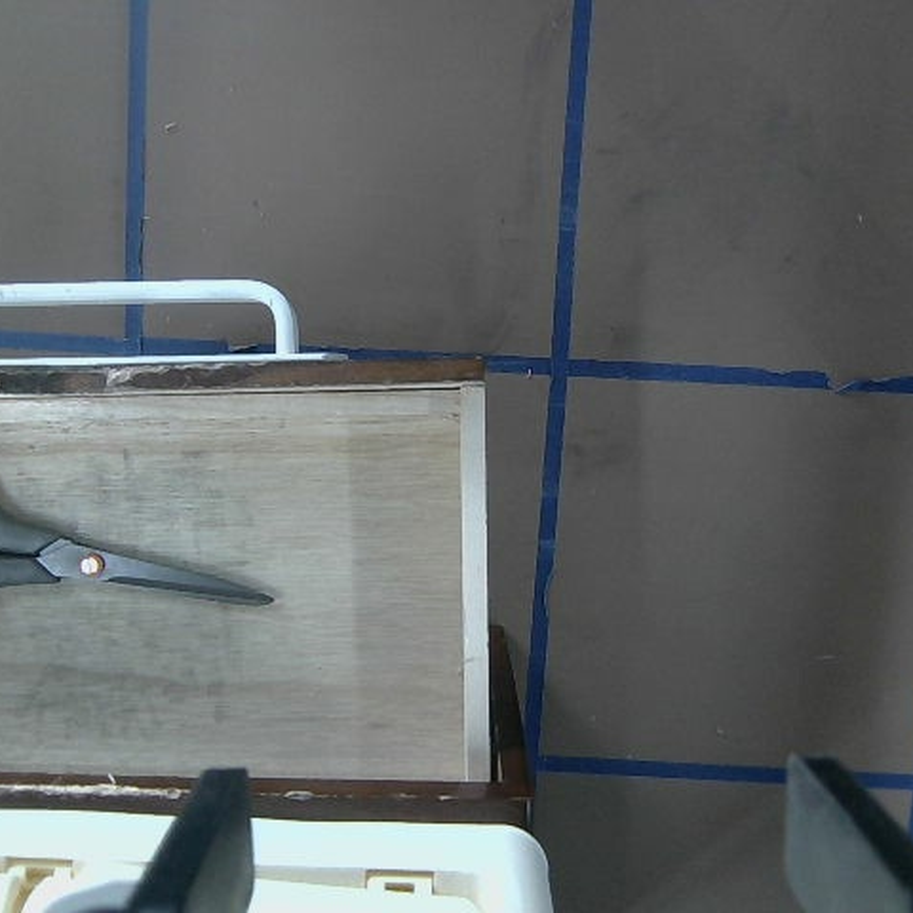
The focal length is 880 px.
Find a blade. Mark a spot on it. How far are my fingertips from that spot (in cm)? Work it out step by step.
Where the fingertips would meet: at (513, 777), depth ≈ 16.0 cm
Blade: at (69, 560), depth ≈ 39.2 cm
Ahead = object depth − fingertip depth = 39.2 − 16.0 = 23.2 cm
Right of the fingertips ≈ -17.9 cm
Down from the fingertips ≈ -1.3 cm
Distance = √(ahead² + right² + down²) = √(23.2² + (-17.9)² + (-1.3)²) = 29.3 cm
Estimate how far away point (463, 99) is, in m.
0.484
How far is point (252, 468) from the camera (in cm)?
39.3
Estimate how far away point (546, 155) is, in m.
0.487
